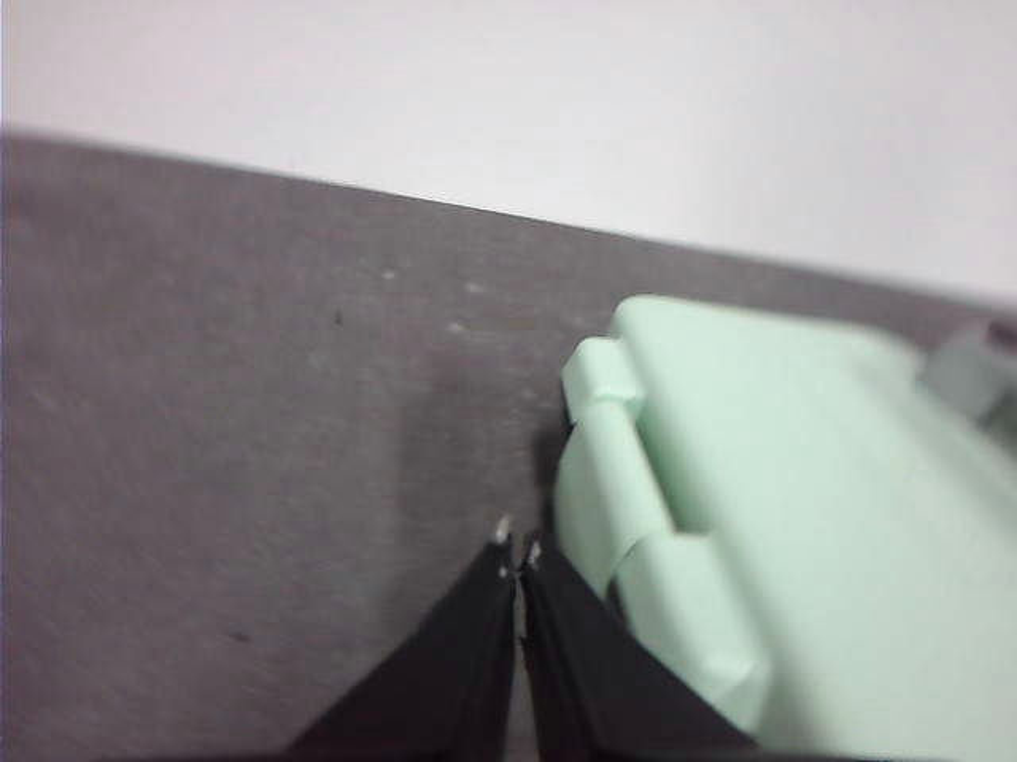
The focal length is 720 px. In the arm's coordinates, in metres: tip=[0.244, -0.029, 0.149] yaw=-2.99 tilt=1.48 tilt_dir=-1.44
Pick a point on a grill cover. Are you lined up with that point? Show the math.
Grill cover: pixel (793, 491)
Spot straight below the gripper: below the image
Error right in the image ≈ 0.096 m
Error up in the image ≈ 0.098 m
Image right, in the arm's axes = (cos(yaw), sin(yaw)) = (cos(-2.99), sin(-2.99)) = (-0.989, -0.151)
Image up, in the arm's axes = (-sin(yaw), cos(yaw)) = (0.151, -0.989)
Move = error right · image right + error up · image up = 0.096 · (-0.989, -0.151) + 0.098 · (0.151, -0.989) = (-0.080, -0.111) m
Goal = tip + move = (0.244, -0.029) + (-0.080, -0.111) = (0.164, -0.140) m
Distance to move = √((-0.080)² + (-0.111)²) = 0.137 m
Lined up (within 0.02 m)? 0.137 ≥ 0.02, so no
